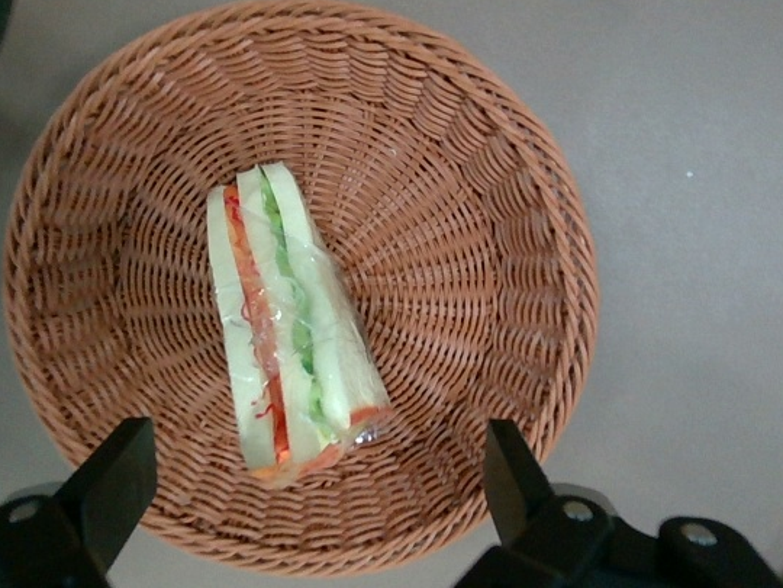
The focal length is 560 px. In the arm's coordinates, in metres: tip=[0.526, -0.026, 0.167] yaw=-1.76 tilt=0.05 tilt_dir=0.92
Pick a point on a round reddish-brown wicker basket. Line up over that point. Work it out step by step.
Round reddish-brown wicker basket: at (479, 182)
Spot straight below the gripper: (345, 345)
Error right in the image ≈ 0.066 m
Error up in the image ≈ 0.066 m
Image right, in the arm's axes = (cos(yaw), sin(yaw)) = (cos(-1.76), sin(-1.76)) = (-0.188, -0.982)
Image up, in the arm's axes = (-sin(yaw), cos(yaw)) = (0.982, -0.188)
Move = error right * image right + error up * image up = 0.066 * (-0.188, -0.982) + 0.066 * (0.982, -0.188) = (0.052, -0.077) m
Goal = tip + move = (0.526, -0.026) + (0.052, -0.077) = (0.578, -0.103) m
Distance to move = sqrt(0.052^2 + (-0.077)^2) = 0.093 m
Already lined up (within 0.02 m)? 0.093 >= 0.02, so no
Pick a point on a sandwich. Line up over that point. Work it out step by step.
Sandwich: at (283, 327)
Spot straight below the gripper: (345, 345)
Error right in the image ≈ -0.027 m
Error up in the image ≈ 0.008 m
Image right, in the arm's axes = (cos(yaw), sin(yaw)) = (cos(-1.76), sin(-1.76)) = (-0.188, -0.982)
Image up, in the arm's axes = (-sin(yaw), cos(yaw)) = (0.982, -0.188)
Move = error right * image right + error up * image up = -0.027 * (-0.188, -0.982) + 0.008 * (0.982, -0.188) = (0.013, 0.025) m
Goal = tip + move = (0.526, -0.026) + (0.013, 0.025) = (0.539, -0.001) m
Distance to move = sqrt(0.013^2 + 0.025^2) = 0.028 m
Already lined up (within 0.02 m)? 0.028 >= 0.02, so no
